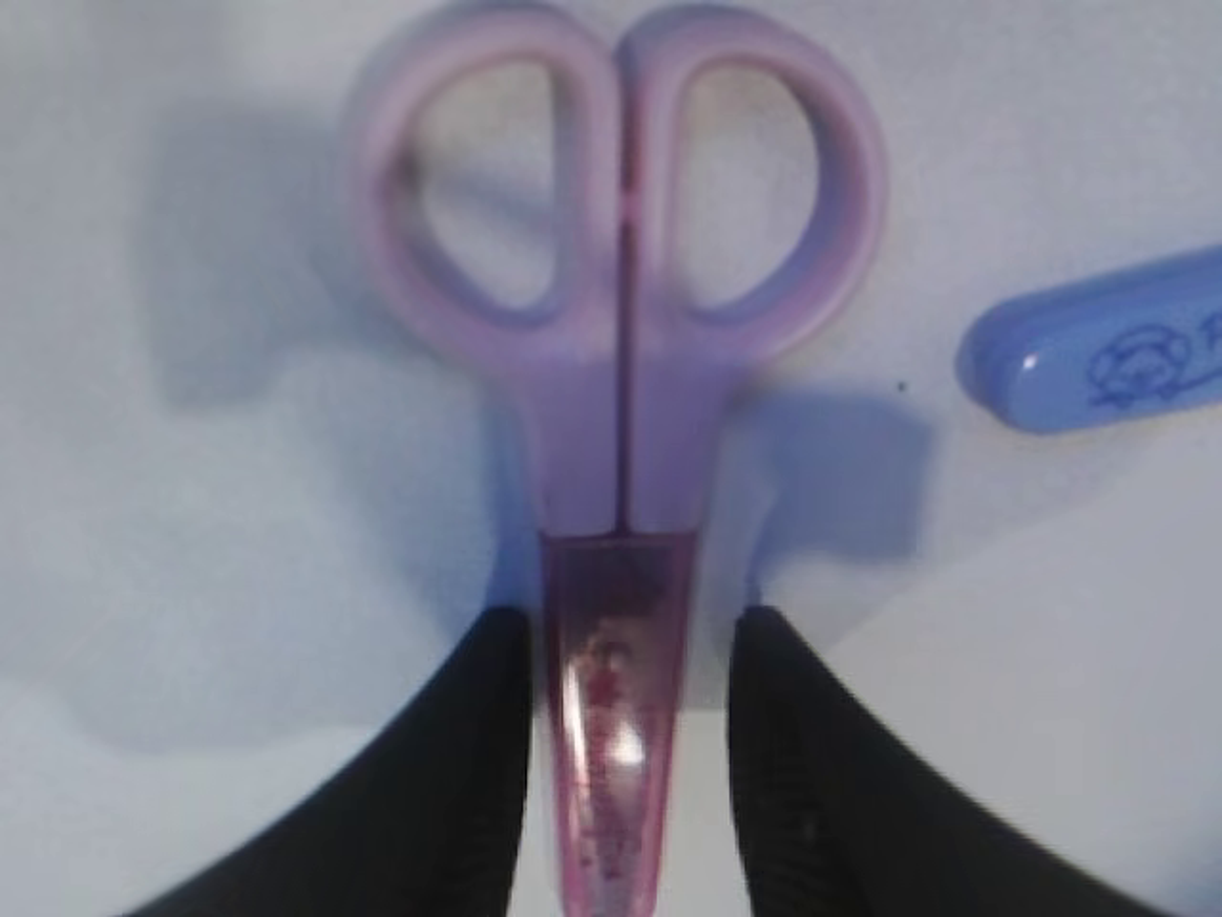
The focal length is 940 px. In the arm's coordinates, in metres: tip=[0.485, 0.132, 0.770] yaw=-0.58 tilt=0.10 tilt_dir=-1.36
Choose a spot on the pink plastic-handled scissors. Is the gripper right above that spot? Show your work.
Pink plastic-handled scissors: at (617, 478)
Spot straight below the gripper: (632, 704)
Error right in the image ≈ -0.003 m
Error up in the image ≈ 0.033 m
Image right, in the arm's axes = (cos(yaw), sin(yaw)) = (cos(-0.58), sin(-0.58)) = (0.836, -0.548)
Image up, in the arm's axes = (-sin(yaw), cos(yaw)) = (0.548, 0.836)
Move = error right * image right + error up * image up = -0.003 * (0.836, -0.548) + 0.033 * (0.548, 0.836) = (0.016, 0.029) m
Target = tip + move = (0.485, 0.132) + (0.016, 0.029) = (0.501, 0.161) m
Distance to move = sqrt(0.016^2 + 0.029^2) = 0.033 m
Lined up (within 0.02 m)? 0.033 >= 0.02, so no
